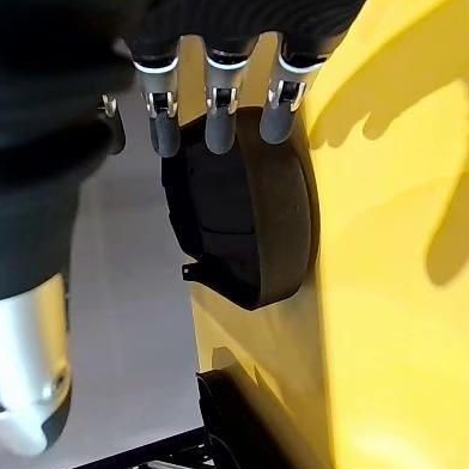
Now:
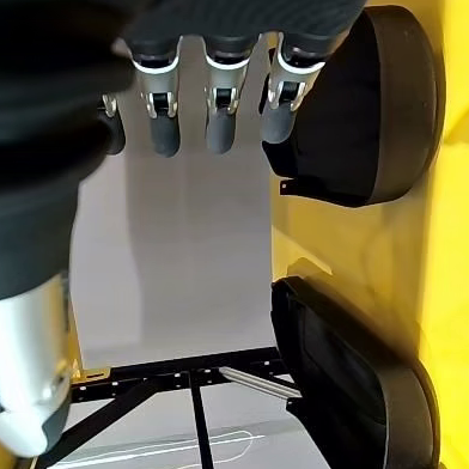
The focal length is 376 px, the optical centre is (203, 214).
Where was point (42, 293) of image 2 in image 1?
on the gripper
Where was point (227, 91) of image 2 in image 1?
on the gripper
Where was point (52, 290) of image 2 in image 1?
on the gripper
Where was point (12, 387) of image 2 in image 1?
on the gripper
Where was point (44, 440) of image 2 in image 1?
on the gripper
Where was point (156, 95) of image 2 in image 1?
on the gripper
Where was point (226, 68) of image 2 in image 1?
on the gripper
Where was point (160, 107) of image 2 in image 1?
on the gripper
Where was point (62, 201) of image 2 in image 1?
on the gripper
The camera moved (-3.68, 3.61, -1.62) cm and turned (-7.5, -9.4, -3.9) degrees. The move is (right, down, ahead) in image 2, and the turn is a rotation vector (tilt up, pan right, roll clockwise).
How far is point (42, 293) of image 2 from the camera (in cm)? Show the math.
In image 1: it moves with the camera, so can't triangulate
Estimated depth ≈ 6.6 cm
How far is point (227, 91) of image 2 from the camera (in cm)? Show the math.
In image 1: it moves with the camera, so can't triangulate
Estimated depth ≈ 16.1 cm
